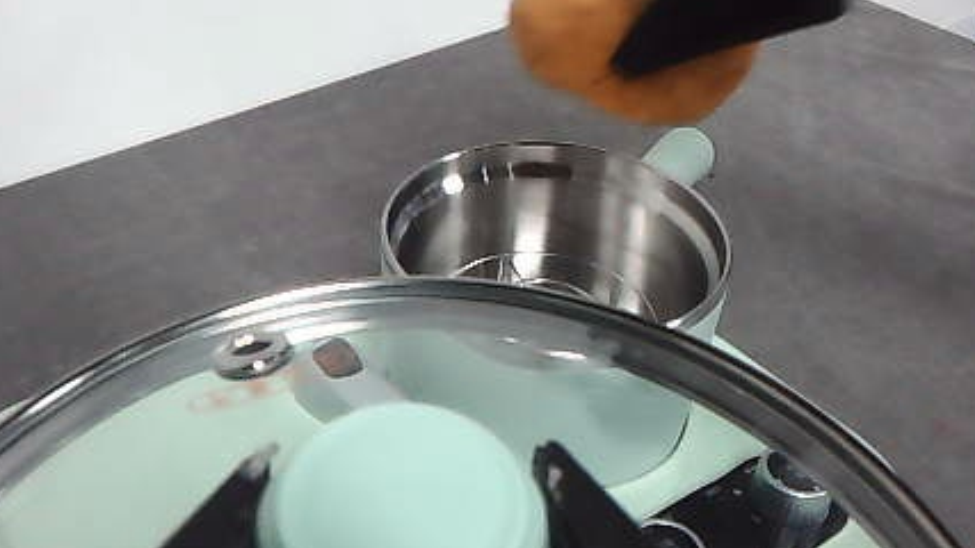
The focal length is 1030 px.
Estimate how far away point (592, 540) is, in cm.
9.5
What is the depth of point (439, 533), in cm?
10.3
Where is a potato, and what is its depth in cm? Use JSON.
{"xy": [581, 30], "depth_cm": 39.5}
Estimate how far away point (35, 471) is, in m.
0.17
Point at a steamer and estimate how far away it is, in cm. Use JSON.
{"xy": [558, 224], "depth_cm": 53.0}
